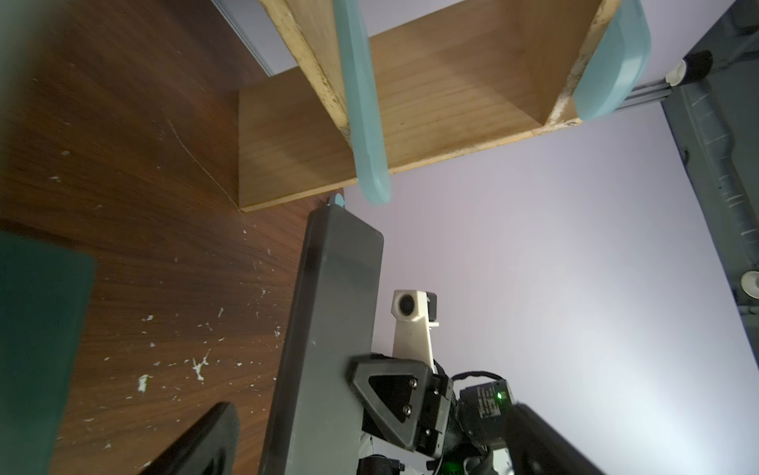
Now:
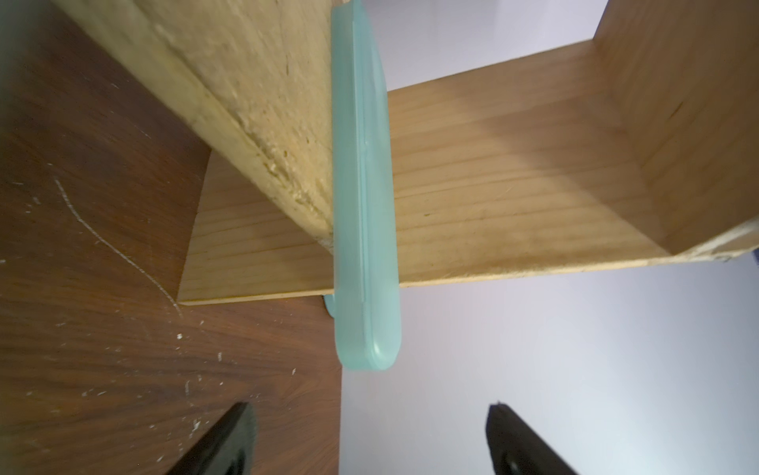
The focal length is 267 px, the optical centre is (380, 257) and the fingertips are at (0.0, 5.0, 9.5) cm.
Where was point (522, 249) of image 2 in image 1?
[460, 136]
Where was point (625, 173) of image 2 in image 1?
[522, 79]
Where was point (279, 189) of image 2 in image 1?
[326, 92]
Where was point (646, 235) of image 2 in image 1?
[530, 116]
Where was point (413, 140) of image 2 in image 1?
[390, 73]
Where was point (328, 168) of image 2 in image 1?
[342, 83]
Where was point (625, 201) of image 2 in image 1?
[520, 97]
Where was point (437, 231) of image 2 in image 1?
[409, 133]
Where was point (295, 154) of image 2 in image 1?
[330, 74]
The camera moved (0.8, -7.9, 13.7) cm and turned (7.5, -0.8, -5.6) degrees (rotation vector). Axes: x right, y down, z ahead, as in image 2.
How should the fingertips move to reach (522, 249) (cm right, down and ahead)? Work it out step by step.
In image 1: (460, 136)
Lens distortion: small, but non-square pixels can throw off triangulation
Depth: about 20.0 cm
Right of the camera = (x - centre x) * depth / focal length = (522 - 380) * 20.0 / 267 = 10.6 cm
Down from the camera = (y - centre y) * depth / focal length = (249 - 257) * 20.0 / 267 = -0.6 cm
From the fingertips = (right, down, depth) - fingertips = (10.6, -0.6, 20.0) - (0.0, 5.0, 9.5) = (10.6, -5.6, 10.5) cm
Between the fingers? no
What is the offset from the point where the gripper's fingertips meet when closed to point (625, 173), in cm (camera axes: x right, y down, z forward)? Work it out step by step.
In image 1: (522, 79)
Lens distortion: small
With the camera's turn undone = (522, 79) rotated by (-7.5, 0.8, 5.6) degrees = (531, 138)
Shift in x = 531 - 625 = -94 px
Pixels from centre = 531 - 380 = 151 px
Depth = (focal length * move right - pixels from centre * move ahead) / shift = (267 * 0.8 - 151 * 13.7) / (-94) = (213.6 - 2068.7) / (-94) = -1855.1 / (-94) = 19.7 cm
Right of the camera: about 18.1 cm
Down from the camera: about -5.9 cm
From the fingertips = (right, down, depth) - fingertips = (18.1, -5.9, 19.7) - (0.0, 5.0, 9.5) = (18.1, -10.9, 10.2) cm
Between the fingers? no
